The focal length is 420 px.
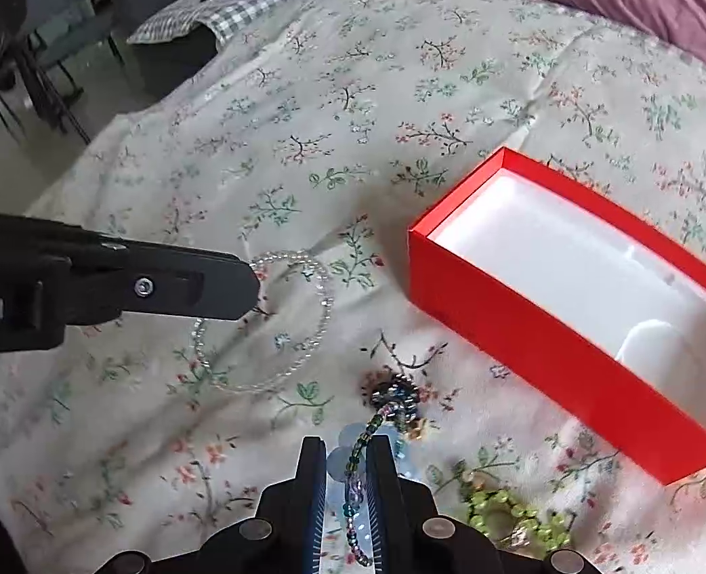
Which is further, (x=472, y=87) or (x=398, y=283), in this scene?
(x=472, y=87)

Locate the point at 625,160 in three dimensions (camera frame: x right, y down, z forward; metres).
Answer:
(0.217, -0.109, 0.273)

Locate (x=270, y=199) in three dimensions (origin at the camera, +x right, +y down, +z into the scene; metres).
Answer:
(-0.060, -0.065, 0.297)

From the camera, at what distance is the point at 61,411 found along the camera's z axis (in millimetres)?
208

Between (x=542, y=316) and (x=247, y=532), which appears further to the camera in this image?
(x=542, y=316)

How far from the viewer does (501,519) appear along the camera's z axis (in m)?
0.16

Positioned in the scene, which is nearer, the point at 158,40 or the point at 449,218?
the point at 449,218

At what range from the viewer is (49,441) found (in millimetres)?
197

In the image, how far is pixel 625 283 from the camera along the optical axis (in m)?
0.18

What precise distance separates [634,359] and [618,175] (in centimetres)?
17.4

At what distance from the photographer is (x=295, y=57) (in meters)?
0.48

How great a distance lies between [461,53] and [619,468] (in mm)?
390

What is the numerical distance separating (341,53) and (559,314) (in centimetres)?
41.8

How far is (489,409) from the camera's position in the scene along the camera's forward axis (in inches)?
7.40

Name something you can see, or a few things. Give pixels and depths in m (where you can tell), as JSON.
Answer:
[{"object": "empty red box", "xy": [536, 334], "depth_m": 0.166}, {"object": "clear bead bracelet", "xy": [278, 334]}, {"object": "blue bead strand", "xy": [354, 459]}]

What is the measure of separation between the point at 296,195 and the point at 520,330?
0.19 meters

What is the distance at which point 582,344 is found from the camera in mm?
147

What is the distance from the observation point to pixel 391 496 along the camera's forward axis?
0.279 ft
